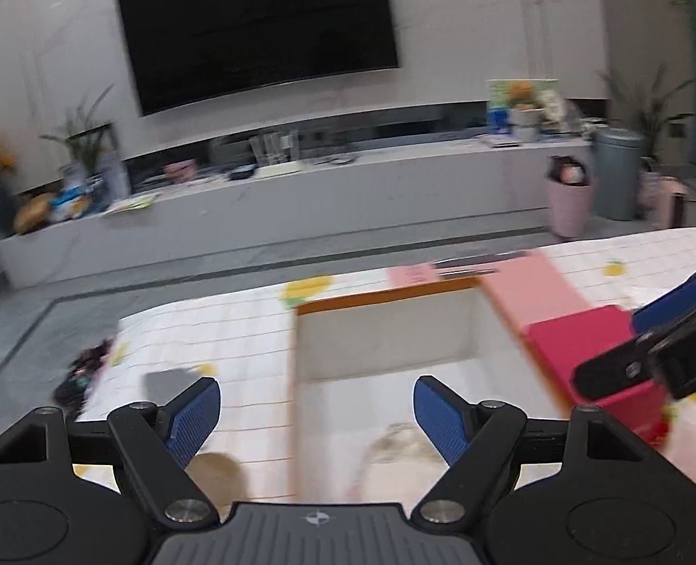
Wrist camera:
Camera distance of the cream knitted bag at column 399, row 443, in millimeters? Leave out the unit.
389
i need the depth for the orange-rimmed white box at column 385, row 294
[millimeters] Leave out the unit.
479
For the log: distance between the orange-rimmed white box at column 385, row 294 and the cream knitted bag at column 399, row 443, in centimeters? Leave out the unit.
16.4
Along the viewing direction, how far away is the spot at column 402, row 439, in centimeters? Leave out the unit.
39.2
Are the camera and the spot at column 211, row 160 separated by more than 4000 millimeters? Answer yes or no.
No
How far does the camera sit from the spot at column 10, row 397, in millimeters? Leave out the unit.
1155
